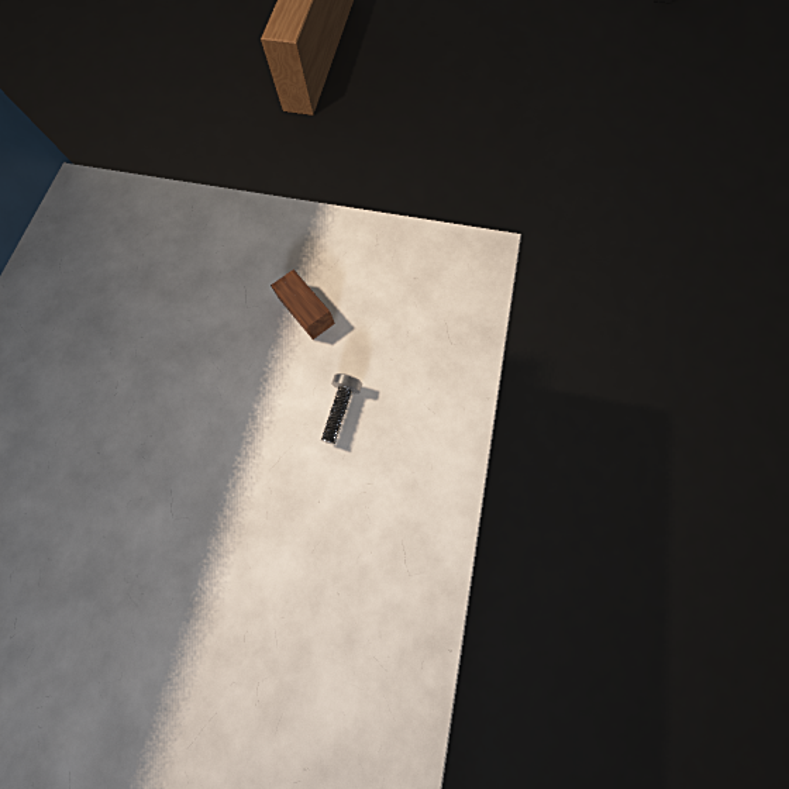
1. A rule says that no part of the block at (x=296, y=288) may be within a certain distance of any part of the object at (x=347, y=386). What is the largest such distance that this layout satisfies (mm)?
69 mm
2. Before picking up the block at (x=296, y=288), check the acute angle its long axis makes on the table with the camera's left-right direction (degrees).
51°
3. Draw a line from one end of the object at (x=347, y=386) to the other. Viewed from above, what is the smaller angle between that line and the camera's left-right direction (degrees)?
74°
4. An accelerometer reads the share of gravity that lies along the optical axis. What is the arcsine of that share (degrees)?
74°
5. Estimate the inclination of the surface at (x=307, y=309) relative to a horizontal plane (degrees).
0°
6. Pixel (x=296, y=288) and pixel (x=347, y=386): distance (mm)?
152 mm
